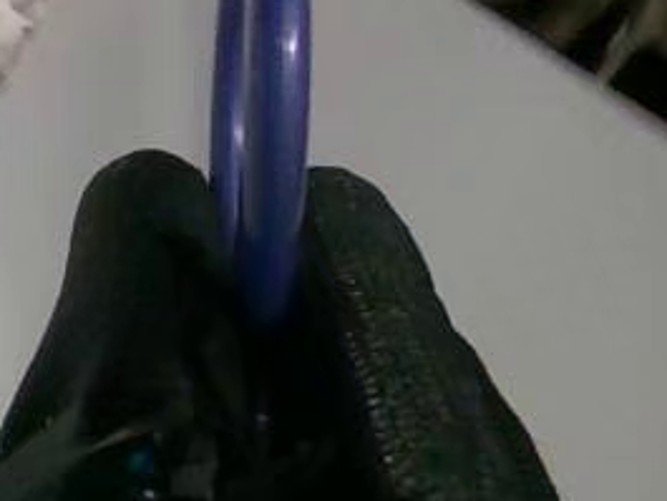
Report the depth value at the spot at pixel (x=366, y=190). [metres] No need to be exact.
0.08 m

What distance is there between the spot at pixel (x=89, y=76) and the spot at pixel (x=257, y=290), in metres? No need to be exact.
0.28 m

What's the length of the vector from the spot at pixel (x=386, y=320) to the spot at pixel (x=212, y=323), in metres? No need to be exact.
0.01 m

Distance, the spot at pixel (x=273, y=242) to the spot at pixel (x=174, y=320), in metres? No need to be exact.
0.01 m

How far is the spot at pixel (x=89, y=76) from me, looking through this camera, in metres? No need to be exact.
0.34 m

